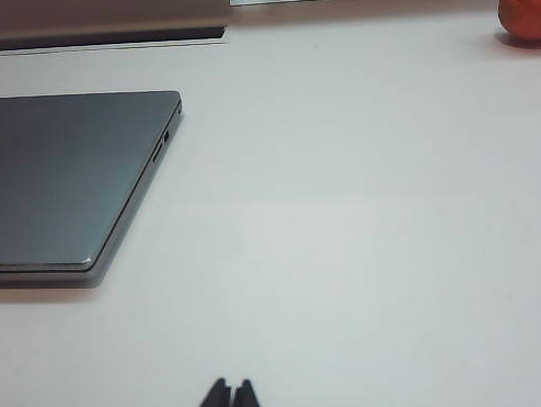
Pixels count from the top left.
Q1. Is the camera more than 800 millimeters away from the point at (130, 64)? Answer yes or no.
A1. no

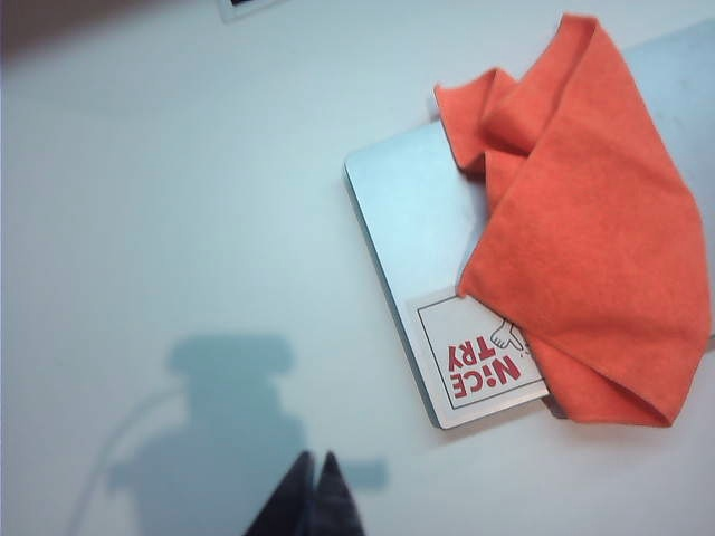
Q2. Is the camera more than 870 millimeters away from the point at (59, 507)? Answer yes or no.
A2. no

